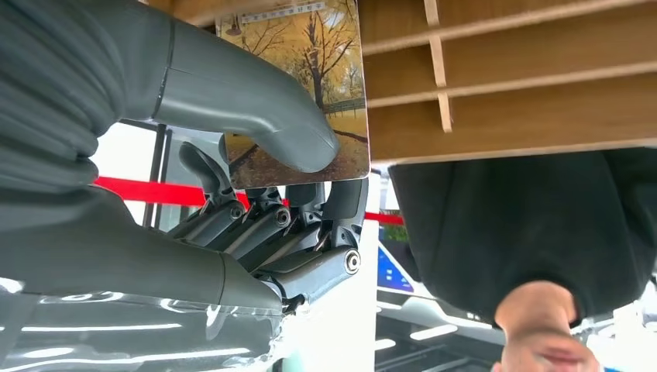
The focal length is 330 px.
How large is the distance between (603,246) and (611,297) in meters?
0.078

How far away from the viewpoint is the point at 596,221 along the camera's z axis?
0.515 meters

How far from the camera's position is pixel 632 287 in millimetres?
504

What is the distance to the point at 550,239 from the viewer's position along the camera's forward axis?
523mm

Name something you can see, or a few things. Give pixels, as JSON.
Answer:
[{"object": "wooden divider box", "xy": [504, 101]}, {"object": "card", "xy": [313, 91]}]

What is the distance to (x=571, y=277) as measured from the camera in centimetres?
51.4

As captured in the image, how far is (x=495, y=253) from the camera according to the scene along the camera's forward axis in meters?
0.552

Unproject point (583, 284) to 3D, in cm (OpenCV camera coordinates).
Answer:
(39.6, 14.6, 51.2)

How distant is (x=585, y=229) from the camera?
1.698 feet

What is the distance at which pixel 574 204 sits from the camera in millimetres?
523

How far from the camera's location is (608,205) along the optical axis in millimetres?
515

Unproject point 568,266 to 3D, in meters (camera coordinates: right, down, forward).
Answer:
(0.376, 0.120, 0.516)
